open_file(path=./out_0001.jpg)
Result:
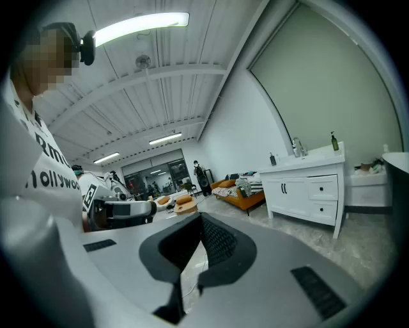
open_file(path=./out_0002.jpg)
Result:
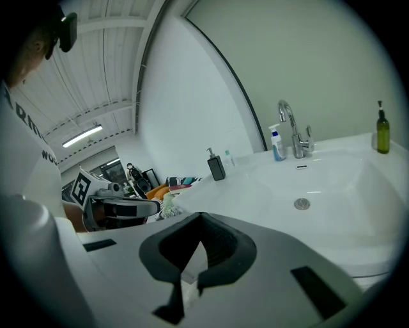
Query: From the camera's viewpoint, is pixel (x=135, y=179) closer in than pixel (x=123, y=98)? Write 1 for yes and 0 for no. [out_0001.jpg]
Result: 0
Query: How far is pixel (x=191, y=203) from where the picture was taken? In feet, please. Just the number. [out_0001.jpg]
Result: 6
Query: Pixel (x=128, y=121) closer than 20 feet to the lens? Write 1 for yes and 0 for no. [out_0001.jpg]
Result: 1
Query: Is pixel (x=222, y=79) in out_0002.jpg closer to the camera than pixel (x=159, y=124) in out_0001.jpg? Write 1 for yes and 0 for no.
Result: 1
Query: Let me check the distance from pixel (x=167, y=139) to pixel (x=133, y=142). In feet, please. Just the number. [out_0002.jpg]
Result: 10
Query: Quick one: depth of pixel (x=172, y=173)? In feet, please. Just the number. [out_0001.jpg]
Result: 15
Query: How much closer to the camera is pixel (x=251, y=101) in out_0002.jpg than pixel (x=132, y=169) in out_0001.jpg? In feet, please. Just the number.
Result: 12
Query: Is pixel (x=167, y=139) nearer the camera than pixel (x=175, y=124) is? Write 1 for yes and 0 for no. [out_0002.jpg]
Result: 0
